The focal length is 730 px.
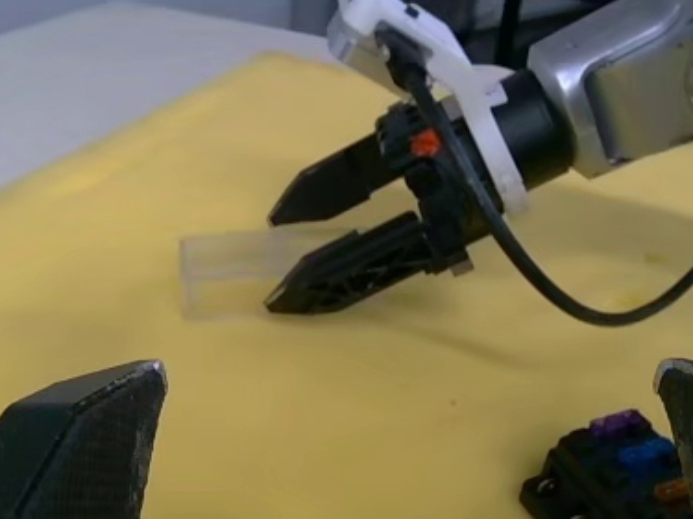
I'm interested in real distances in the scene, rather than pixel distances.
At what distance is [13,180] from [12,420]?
0.491 metres

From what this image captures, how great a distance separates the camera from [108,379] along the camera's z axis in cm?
8.5

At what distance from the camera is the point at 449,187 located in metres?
0.292

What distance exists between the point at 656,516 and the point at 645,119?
15.9 centimetres

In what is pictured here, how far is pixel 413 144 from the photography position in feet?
0.962

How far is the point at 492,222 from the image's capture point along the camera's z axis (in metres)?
0.275

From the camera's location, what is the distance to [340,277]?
31.8 cm

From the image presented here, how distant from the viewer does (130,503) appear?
0.085 meters

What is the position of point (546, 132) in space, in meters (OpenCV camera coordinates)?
(0.082, -0.052, 0.303)

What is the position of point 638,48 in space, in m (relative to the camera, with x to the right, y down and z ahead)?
(0.113, -0.081, 0.288)

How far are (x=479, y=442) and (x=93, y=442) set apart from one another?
229mm

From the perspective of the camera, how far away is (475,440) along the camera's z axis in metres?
0.283

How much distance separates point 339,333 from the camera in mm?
336

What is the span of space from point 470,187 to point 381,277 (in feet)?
0.206

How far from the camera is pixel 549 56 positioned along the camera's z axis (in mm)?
306

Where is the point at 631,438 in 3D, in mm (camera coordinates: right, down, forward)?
(98, 61, 244)

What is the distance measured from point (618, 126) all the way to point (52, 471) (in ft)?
0.926

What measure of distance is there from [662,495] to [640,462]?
0.046ft
